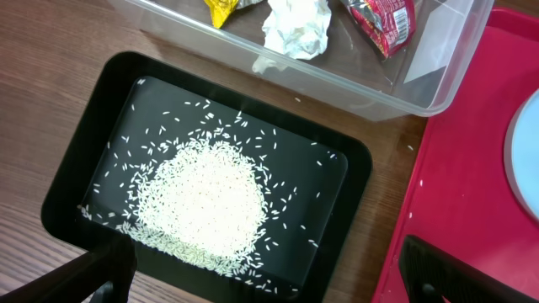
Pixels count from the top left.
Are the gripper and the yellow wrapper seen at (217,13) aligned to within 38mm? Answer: No
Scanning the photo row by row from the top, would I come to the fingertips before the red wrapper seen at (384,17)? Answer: No
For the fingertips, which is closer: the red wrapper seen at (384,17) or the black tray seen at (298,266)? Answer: black tray
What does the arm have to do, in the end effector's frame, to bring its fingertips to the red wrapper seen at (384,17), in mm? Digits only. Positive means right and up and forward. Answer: (107, 74, 212)
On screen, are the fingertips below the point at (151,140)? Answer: Yes
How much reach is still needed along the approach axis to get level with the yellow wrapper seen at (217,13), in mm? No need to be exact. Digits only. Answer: 251
